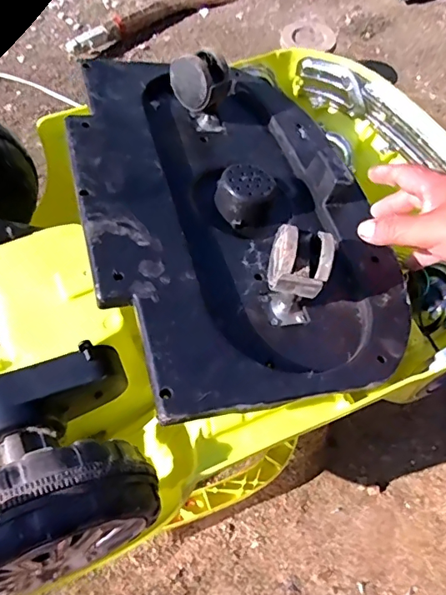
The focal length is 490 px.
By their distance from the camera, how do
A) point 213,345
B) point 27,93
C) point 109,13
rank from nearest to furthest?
1. point 213,345
2. point 27,93
3. point 109,13

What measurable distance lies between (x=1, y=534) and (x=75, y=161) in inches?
12.29

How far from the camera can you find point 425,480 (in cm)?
76.6

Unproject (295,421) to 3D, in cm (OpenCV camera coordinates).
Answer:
(6.0, 10.3, 39.7)

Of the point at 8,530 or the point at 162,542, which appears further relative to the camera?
the point at 162,542

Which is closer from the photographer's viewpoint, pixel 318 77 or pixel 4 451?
pixel 4 451

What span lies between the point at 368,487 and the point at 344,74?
23.35 inches

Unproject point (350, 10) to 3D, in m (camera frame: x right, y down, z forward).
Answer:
(0.355, -0.796, 1.428)

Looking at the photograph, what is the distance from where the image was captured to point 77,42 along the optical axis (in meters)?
1.240

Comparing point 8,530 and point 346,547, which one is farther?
point 346,547

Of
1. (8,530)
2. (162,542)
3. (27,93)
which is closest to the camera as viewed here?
(8,530)

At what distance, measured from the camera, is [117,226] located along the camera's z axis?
0.411m

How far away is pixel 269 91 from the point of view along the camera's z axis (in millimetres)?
590

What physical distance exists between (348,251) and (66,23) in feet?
4.109

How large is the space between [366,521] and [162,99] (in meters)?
0.653

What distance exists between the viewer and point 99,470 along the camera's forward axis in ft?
1.041

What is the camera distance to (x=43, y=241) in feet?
1.587

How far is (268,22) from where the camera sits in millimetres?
1373

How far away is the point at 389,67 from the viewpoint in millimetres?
1295

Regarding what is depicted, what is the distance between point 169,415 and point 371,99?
48.4 centimetres

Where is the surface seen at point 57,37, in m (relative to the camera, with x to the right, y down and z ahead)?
(-0.431, -0.672, 1.318)

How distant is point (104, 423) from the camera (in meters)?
0.553

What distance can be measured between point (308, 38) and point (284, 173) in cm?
76.3
